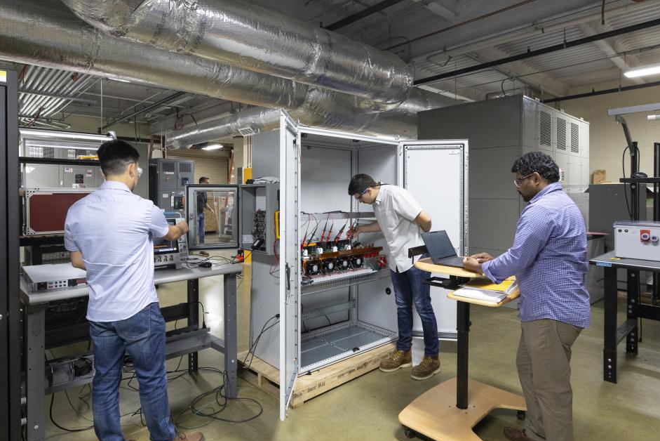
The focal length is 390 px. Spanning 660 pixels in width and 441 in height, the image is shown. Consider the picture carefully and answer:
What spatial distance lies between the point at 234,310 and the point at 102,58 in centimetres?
200

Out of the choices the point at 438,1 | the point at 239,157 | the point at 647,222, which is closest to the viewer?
the point at 647,222

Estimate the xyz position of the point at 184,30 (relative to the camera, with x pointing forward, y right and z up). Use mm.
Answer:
(2423, -887, 1154)

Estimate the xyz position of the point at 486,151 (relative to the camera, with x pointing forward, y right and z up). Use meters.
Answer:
(4.77, 1.89, 0.83)

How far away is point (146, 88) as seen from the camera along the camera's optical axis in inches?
257

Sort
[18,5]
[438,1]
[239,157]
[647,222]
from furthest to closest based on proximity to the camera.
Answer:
[239,157] > [438,1] > [647,222] > [18,5]

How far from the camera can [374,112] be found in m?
4.88

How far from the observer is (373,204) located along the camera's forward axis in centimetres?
298

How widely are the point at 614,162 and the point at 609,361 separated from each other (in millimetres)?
5725

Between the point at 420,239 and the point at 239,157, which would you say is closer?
the point at 420,239

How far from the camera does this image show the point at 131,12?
217 centimetres

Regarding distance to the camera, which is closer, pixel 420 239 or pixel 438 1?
pixel 420 239

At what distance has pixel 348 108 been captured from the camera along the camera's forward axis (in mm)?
4658

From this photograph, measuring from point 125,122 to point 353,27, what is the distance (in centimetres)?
676

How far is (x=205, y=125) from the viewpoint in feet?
20.5

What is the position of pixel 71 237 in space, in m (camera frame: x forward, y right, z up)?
(1.80, -1.18, -0.08)

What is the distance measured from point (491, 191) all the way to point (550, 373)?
3317 millimetres

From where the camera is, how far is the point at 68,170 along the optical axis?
560cm

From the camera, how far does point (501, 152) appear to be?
4631 mm

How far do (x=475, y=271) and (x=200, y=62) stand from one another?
9.02 feet

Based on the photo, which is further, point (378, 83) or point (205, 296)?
point (205, 296)

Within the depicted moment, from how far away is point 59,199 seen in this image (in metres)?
3.43

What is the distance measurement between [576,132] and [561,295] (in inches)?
199
